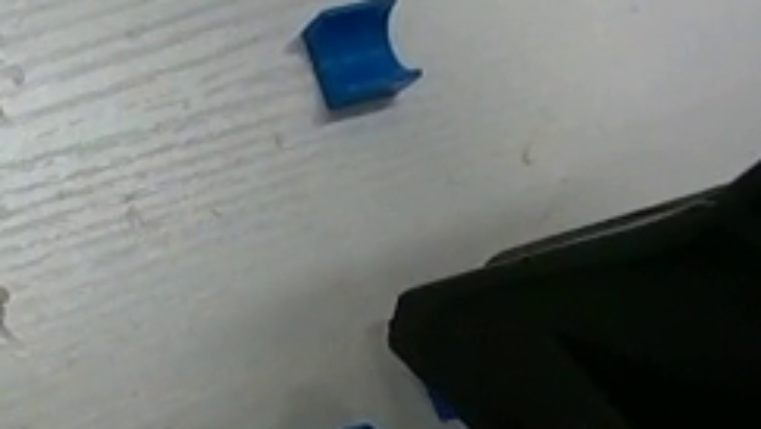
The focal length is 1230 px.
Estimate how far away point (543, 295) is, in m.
0.18
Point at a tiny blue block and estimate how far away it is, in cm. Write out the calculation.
Position in the image: (352, 54)
Edge pixels: (344, 8), (377, 102)
Size in the image = sqrt((377 - 344)**2 + (102 - 8)**2) = 100 px
Real size ~ 1.9 cm
Depth = focal length * real size / size in the image = 1230 * 1.9 / 100 = 23.4 cm
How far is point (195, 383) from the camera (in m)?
0.21
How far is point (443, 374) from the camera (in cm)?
20.1
